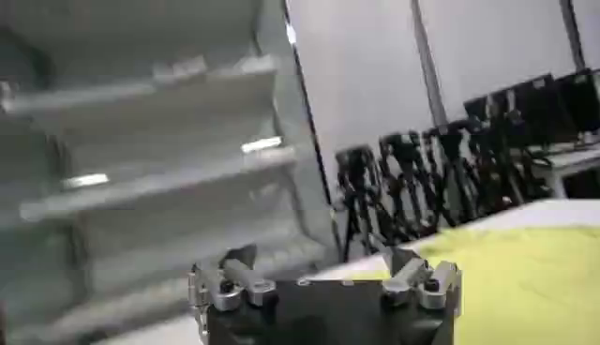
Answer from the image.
deeper of the point at x=265, y=118 and the point at x=26, y=118 = the point at x=265, y=118
more distant of the point at x=504, y=70 / the point at x=115, y=65 = the point at x=504, y=70
straight-line distance the point at x=578, y=128 to the point at x=207, y=126 = 1.9 m
the point at x=475, y=61/the point at x=578, y=128 closer to camera = the point at x=578, y=128
